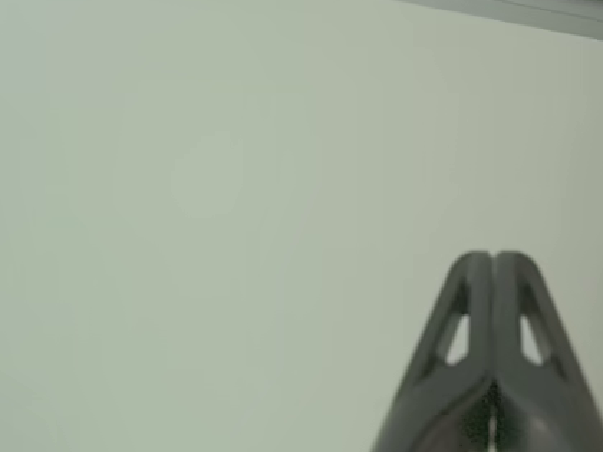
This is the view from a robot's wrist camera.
Prompt: Compared with the spot at (353, 178), is the spot at (164, 299) closer to the camera?
Response: No.

Prompt: need distance the spot at (395, 184) to the spot at (164, 299)
Use a full sentence.
Response: The spot at (395, 184) and the spot at (164, 299) sit about 13.5 in from each other.

Prompt: Tell me the distance from the camera to the spot at (336, 38). Use a full sentence.
Response: The distance between the lens and the spot at (336, 38) is 27.8 in.

Prompt: Estimate the camera's range to the spot at (283, 83). Use a full sentence.
Response: Looking through the camera, the spot at (283, 83) is about 29.5 in away.

Prompt: Estimate the true distance between the spot at (343, 98) and the spot at (283, 83). Use a full sentence.
Response: Measured in 3D, the distance from the spot at (343, 98) to the spot at (283, 83) is 2.4 in.

Prompt: Which is the closer of the two, the spot at (395, 184) or the spot at (527, 75)? Use a full sentence.
Response: Of the spot at (527, 75) and the spot at (395, 184), the one nearer the lens is the spot at (527, 75).

Prompt: How far is the spot at (343, 98) from me, looking through this camera? Use a full sentence.
Response: The picture puts the spot at (343, 98) at a depth of 29.1 in.

